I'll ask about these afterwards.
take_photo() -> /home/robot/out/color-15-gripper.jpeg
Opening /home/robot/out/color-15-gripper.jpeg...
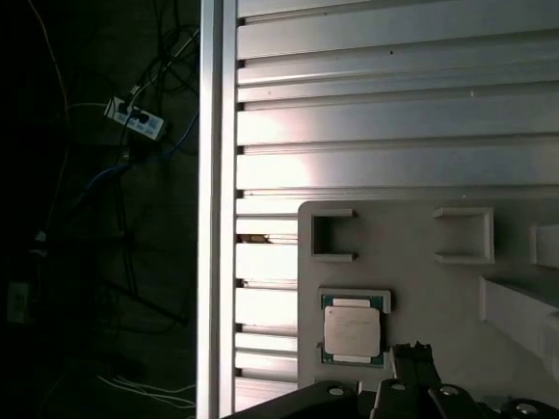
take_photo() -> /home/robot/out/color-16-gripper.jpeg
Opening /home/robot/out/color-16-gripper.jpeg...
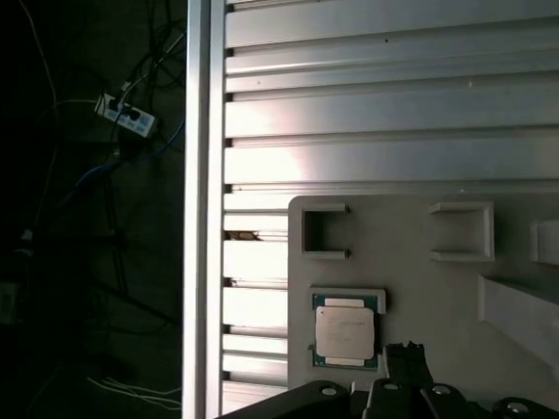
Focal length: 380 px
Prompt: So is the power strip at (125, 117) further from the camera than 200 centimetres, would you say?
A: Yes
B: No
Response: B

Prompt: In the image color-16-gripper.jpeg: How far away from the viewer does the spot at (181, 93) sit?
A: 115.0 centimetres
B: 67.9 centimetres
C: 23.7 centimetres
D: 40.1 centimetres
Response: A

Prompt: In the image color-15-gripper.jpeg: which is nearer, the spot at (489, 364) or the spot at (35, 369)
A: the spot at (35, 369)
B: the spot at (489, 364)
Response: B

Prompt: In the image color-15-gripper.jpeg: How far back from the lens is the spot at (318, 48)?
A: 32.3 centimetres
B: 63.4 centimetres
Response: A

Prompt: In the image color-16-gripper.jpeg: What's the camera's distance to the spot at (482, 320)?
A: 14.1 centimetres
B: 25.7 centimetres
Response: B

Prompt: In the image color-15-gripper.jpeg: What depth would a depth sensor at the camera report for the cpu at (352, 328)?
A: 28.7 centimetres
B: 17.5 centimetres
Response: A

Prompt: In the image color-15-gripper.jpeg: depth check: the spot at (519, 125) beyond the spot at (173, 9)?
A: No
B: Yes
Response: A

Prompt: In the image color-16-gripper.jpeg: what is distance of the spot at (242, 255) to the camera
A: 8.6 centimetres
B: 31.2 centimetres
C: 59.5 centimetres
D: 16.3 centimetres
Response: B

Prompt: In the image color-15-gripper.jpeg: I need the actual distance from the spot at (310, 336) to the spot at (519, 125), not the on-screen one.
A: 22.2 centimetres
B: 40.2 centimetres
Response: A

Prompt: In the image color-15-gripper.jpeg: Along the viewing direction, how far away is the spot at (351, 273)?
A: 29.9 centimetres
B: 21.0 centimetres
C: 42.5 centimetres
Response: A

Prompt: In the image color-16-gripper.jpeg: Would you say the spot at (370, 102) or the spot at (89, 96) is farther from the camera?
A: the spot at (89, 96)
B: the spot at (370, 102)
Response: A

